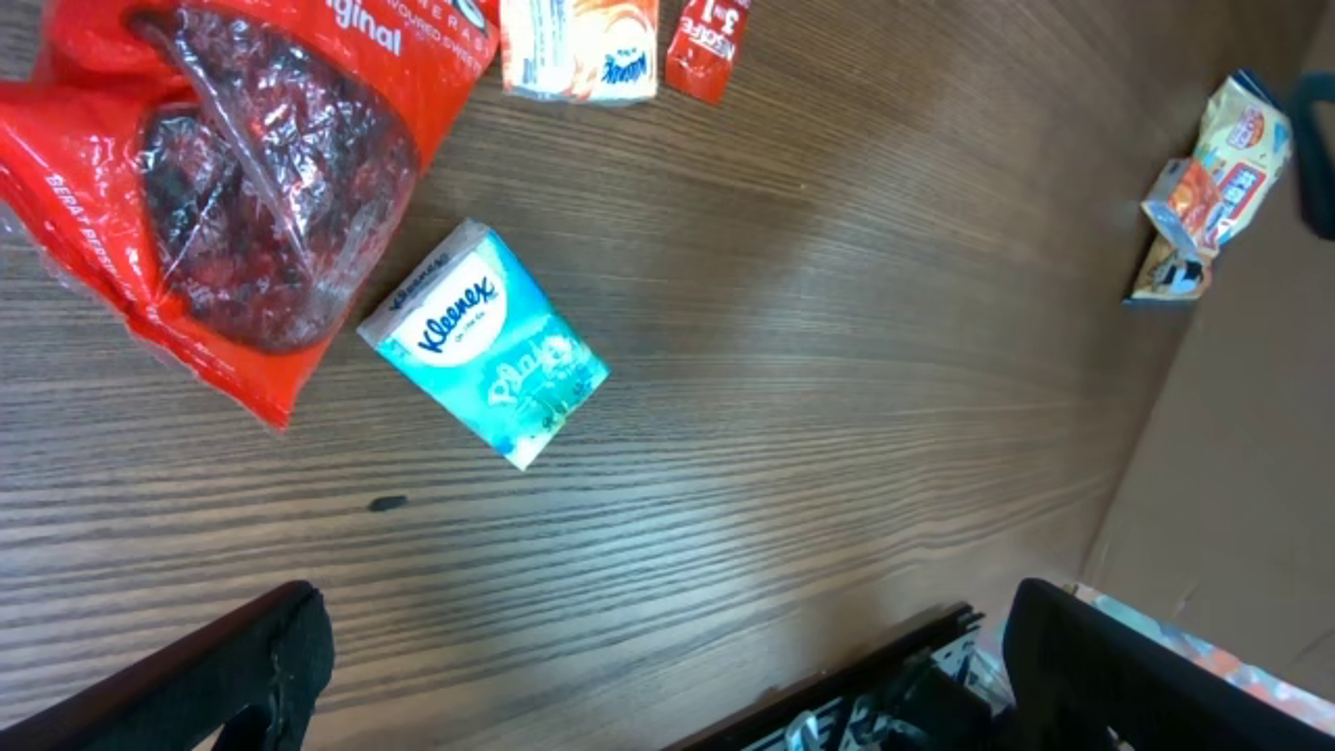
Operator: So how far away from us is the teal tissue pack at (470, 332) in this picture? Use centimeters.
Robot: The depth is 21.1cm.
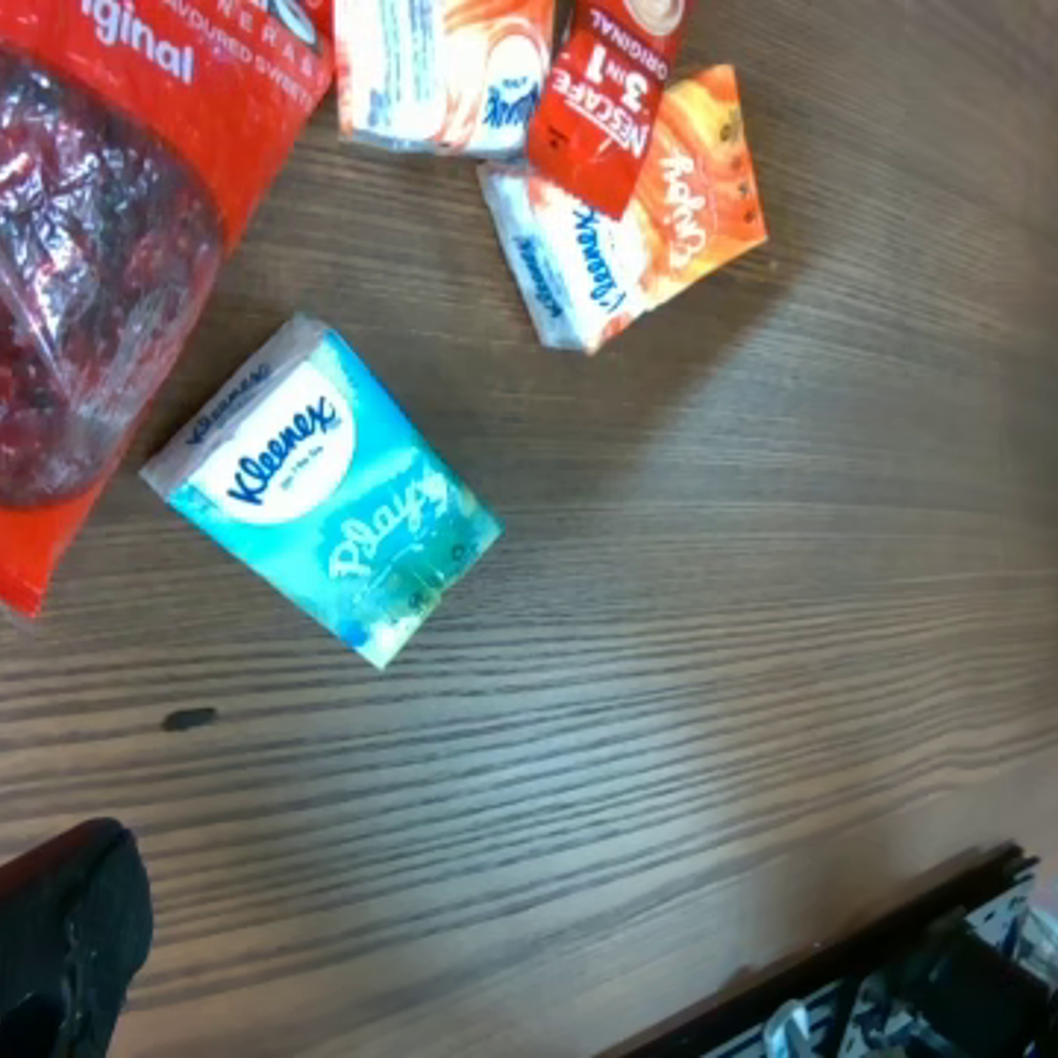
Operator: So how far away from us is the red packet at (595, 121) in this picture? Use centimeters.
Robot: The depth is 22.5cm.
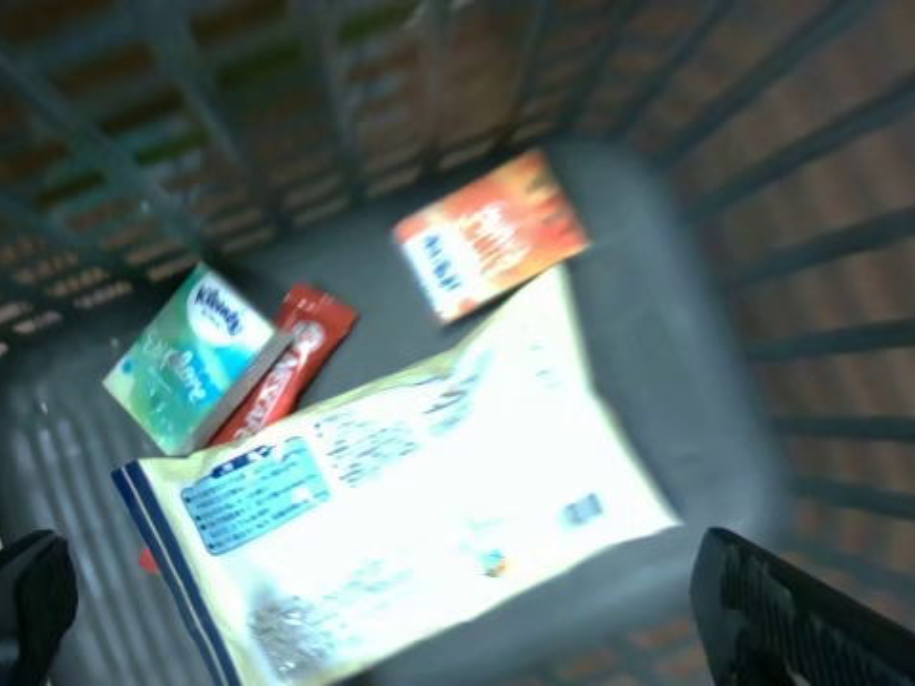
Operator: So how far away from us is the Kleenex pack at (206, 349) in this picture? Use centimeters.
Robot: The depth is 27.6cm.
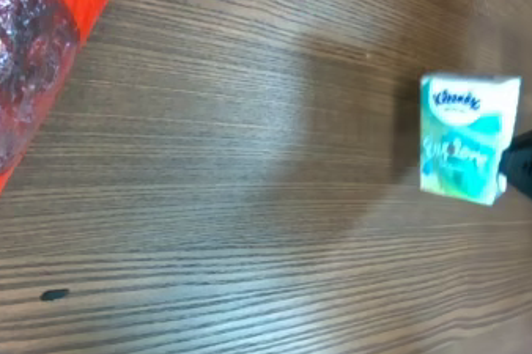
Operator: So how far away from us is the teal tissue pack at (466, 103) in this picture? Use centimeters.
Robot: The depth is 30.8cm.
